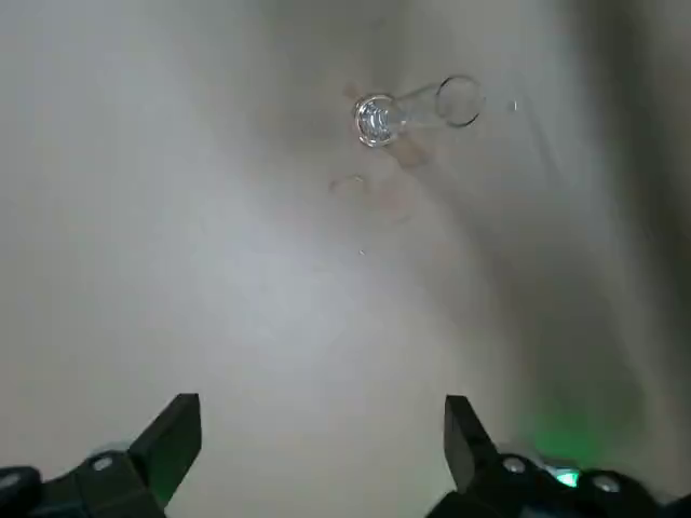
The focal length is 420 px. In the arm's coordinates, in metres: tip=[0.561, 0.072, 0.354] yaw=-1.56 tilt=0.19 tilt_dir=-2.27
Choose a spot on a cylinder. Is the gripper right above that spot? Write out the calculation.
Cylinder: at (378, 117)
Going straight down, the gripper lands at: (300, 233)
Gap right in the picture ≈ 0.092 m
Gap up in the picture ≈ 0.132 m
Picture right, in the arm's axes = (cos(yaw), sin(yaw)) = (cos(-1.56), sin(-1.56)) = (0.011, -1.000)
Picture up, in the arm's axes = (-sin(yaw), cos(yaw)) = (1.000, 0.011)
Move = gap right × picture right + gap up × picture up = 0.092 × (0.011, -1.000) + 0.132 × (1.000, 0.011) = (0.133, -0.091) m
Goal = tip + move = (0.561, 0.072) + (0.133, -0.091) = (0.694, -0.019) m
Length of the move = √(0.133² + (-0.091)²) = 0.161 m
Lined up (within 0.02 m)? 0.161 ≥ 0.02, so no
